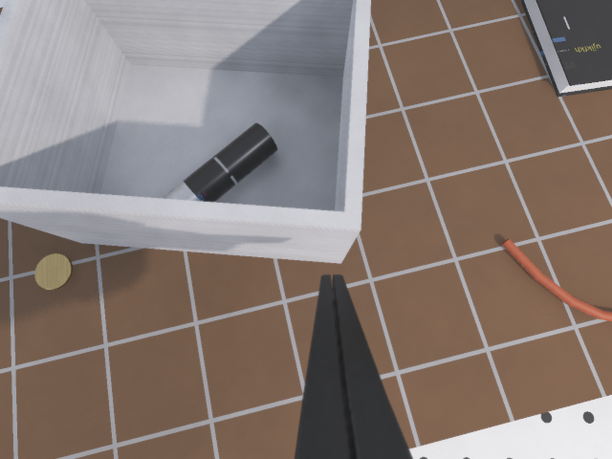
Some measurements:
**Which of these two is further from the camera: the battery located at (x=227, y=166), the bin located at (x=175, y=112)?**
the bin

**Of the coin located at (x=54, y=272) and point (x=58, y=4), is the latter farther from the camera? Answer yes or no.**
no

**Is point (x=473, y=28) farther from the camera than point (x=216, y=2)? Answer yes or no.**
yes

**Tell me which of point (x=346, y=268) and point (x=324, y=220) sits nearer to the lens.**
point (x=324, y=220)

